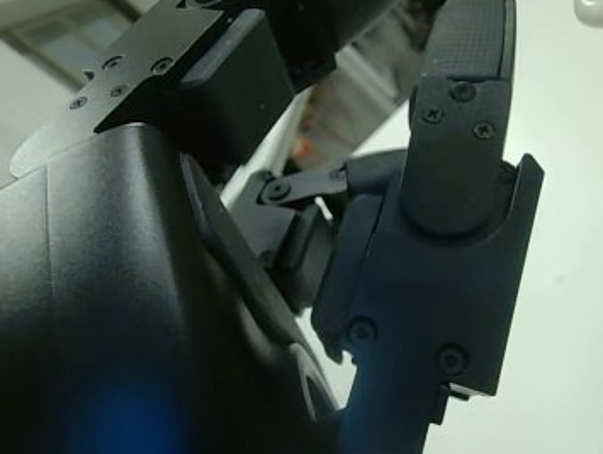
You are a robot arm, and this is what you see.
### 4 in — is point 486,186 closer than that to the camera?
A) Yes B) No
A

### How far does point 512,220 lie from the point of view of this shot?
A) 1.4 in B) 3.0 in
B

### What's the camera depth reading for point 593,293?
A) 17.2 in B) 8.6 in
B

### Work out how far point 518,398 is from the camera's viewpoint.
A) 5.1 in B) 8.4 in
B

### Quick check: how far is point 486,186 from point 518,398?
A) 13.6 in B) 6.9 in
B

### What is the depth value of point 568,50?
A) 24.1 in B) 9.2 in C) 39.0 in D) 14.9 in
D

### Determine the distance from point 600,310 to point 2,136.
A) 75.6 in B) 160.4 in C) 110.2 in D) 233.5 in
C

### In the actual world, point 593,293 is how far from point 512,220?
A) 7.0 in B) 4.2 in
A

